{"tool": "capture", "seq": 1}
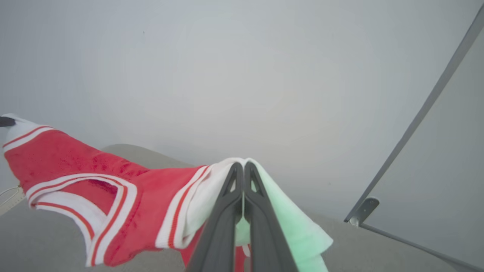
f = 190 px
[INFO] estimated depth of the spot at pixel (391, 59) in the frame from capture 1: 36.2cm
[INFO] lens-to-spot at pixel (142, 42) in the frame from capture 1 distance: 55.3cm
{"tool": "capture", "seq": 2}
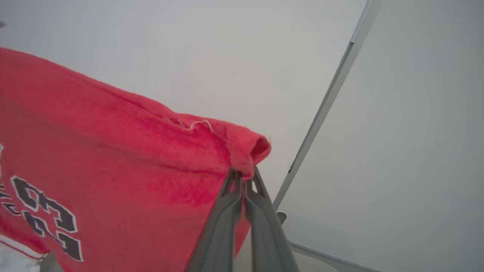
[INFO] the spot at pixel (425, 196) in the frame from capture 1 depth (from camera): 49.6cm
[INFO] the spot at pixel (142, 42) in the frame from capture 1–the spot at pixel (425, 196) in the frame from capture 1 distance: 93.0cm
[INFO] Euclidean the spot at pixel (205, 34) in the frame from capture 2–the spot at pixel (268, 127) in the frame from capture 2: 26.0cm
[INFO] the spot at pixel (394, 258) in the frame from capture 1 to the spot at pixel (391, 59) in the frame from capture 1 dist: 41.6cm
